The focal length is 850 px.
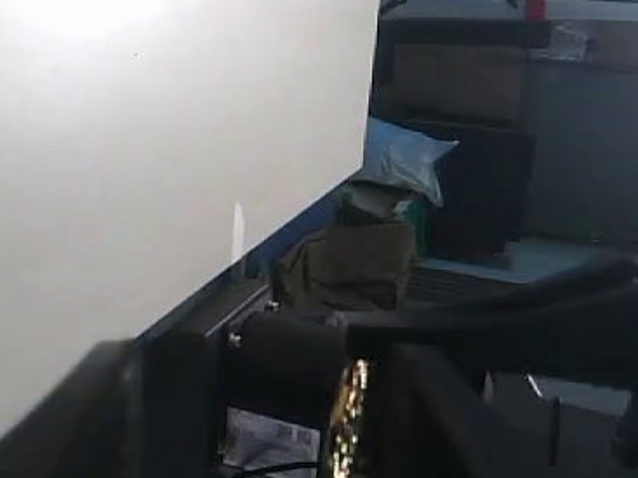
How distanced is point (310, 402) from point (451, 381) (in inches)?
16.21

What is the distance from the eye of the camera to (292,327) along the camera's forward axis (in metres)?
0.534

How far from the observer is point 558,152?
11.591ft

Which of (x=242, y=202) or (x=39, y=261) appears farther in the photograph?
(x=242, y=202)

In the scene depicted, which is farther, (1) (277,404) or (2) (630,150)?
(2) (630,150)

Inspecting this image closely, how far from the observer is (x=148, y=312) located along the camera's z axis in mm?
451

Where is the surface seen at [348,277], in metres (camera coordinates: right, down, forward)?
(0.064, 0.083, 1.883)

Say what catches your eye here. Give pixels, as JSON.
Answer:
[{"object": "gold coin", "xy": [343, 431]}]

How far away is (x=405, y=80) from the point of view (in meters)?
3.507

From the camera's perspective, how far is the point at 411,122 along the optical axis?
3560 mm

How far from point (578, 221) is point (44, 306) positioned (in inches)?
136.81

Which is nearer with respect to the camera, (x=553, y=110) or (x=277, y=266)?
(x=277, y=266)

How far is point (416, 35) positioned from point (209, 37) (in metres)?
1.737

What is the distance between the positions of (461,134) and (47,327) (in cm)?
329.5

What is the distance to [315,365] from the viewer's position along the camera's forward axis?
513mm

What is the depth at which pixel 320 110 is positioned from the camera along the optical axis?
0.700m

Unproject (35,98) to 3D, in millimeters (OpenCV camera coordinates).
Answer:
(-108, -54, 320)

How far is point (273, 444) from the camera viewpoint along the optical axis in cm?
53.4
